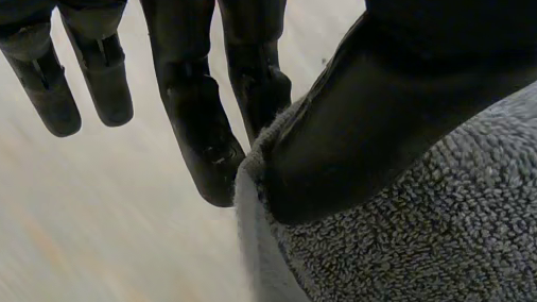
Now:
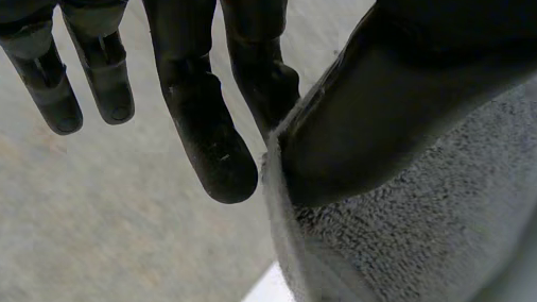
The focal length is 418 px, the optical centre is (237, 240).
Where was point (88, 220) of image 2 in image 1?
out of view
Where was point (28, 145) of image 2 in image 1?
out of view
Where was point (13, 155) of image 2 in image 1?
out of view
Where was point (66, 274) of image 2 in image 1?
out of view
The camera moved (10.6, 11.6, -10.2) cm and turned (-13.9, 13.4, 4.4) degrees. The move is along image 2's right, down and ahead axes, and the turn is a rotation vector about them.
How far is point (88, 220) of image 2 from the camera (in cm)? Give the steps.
In image 1: out of view, so can't triangulate
Estimated depth ≈ 65.7 cm
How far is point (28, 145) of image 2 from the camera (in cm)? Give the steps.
In image 1: out of view, so can't triangulate
Estimated depth ≈ 62.8 cm
